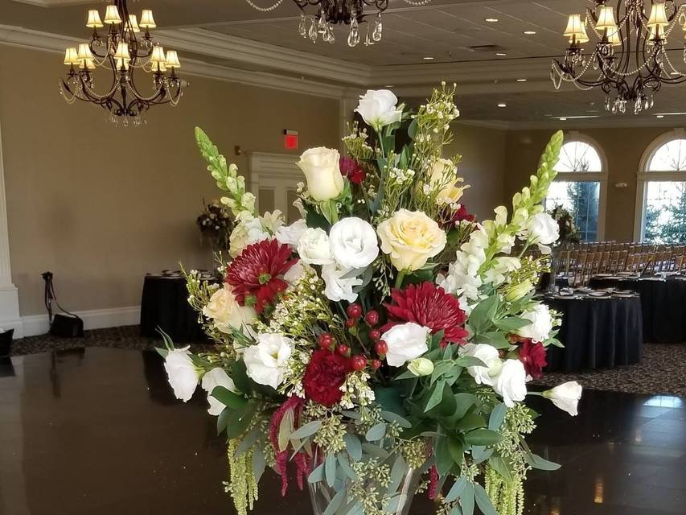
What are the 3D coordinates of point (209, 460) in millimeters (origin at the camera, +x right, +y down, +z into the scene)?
(-792, 1205, 4438)

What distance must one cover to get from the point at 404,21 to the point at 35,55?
4632mm

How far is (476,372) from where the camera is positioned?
1176mm

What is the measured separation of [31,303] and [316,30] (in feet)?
19.2

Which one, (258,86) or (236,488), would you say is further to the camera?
(258,86)

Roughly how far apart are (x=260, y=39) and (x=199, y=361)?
10011 mm

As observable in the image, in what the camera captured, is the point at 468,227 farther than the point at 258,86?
No

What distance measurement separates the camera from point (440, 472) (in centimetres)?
118

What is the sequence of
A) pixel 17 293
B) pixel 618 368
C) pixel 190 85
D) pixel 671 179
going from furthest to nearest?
pixel 671 179
pixel 190 85
pixel 17 293
pixel 618 368

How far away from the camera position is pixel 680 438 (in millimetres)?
5049

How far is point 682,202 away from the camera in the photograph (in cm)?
1914

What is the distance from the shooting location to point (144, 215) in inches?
428

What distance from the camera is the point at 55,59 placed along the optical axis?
31.6 ft

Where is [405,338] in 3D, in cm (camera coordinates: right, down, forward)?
(9, 12, 112)

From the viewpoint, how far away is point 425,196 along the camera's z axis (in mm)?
1244

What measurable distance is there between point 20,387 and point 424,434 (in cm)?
609

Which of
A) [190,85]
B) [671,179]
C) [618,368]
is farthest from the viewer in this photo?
[671,179]

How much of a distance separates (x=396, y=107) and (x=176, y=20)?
7.58 meters

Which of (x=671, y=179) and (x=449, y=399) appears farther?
(x=671, y=179)

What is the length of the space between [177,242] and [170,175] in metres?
1.01

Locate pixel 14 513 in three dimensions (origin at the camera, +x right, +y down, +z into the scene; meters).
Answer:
(-1.63, 1.27, 3.72)

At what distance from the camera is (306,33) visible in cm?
952

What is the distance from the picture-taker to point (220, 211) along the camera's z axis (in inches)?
380
